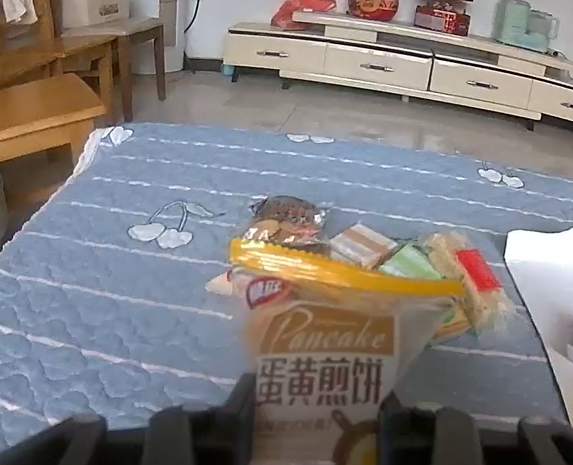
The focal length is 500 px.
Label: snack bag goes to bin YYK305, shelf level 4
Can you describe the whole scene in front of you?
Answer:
You are facing a quilted surface with pale stitched lines and cherry designs, where a packaged snack bag stands close to your gripper and several small wrapped items lie behind it. In the background there is a tiled floor, wooden furniture on the left, and a low cabinet with drawers along the wall. Part of a white object is visible at the right edge.
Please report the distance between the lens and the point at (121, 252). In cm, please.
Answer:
Around 43.3 centimeters.
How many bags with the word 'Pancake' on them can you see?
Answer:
There is one bag with that word on it.
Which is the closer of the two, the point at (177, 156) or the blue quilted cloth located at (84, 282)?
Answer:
The blue quilted cloth located at (84, 282).
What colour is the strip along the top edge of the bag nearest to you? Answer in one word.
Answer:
Yellow
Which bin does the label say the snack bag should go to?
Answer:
Bin YYK305
